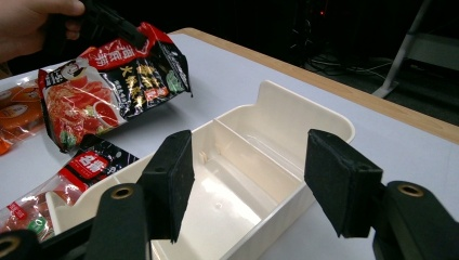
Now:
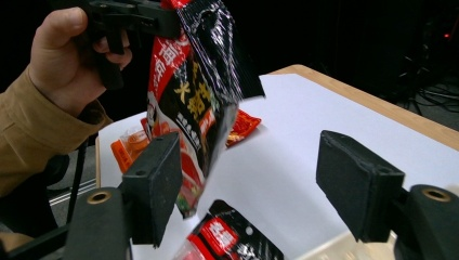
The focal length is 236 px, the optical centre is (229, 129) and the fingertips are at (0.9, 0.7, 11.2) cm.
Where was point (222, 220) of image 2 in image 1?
[94, 152]
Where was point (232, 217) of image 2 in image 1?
[103, 147]
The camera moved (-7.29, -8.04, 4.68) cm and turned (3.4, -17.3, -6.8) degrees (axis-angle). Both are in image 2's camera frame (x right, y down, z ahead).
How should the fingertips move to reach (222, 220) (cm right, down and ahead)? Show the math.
In image 1: (94, 152)
Lens distortion: small
Without the rotation = (94, 152) rotated by (-3.4, 17.3, 6.8) degrees = (174, 152)
Parallax in y = 152 − 220 = -68 px
Pixels from centre = 152 − 129 = 23 px
Depth = (focal length × move down − pixels from centre × move ahead) ÷ parallax = (236 × (-8.04) − 23 × 4.68) ÷ (-68) = (-1897.44 − 107.64) ÷ (-68) = -2005.08 ÷ (-68) = 29.5 cm
Right of the camera = (x − centre x) × depth ÷ focal length = (222 − 229) × 29.5 ÷ 236 = -0.9 cm
Down from the camera = (y − centre y) × depth ÷ focal length = (220 − 129) × 29.5 ÷ 236 = 11.4 cm
Offset = (right, down, depth) − fingertips = (-0.9, 11.4, 29.5) − (0.9, 0.7, 11.2) = (-1.8, 10.7, 18.3) cm
Between the fingers? no
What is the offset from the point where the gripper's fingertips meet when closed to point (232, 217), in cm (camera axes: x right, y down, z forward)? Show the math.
In image 1: (103, 147)
Lens distortion: small
Without the rotation = (103, 147) rotated by (-3.4, 17.3, 6.8) degrees = (182, 149)
Parallax in y = 149 − 217 = -68 px
Pixels from centre = 149 − 129 = 20 px
Depth = (focal length × move down − pixels from centre × move ahead) ÷ parallax = (236 × (-8.04) − 20 × 4.68) ÷ (-68) = (-1897.44 − 93.6) ÷ (-68) = -1991.04 ÷ (-68) = 29.3 cm
Right of the camera = (x − centre x) × depth ÷ focal length = (232 − 229) × 29.3 ÷ 236 = 0.4 cm
Down from the camera = (y − centre y) × depth ÷ focal length = (217 − 129) × 29.3 ÷ 236 = 10.9 cm
Offset = (right, down, depth) − fingertips = (0.4, 10.9, 29.3) − (0.9, 0.7, 11.2) = (-0.5, 10.2, 18.1) cm
Between the fingers? no
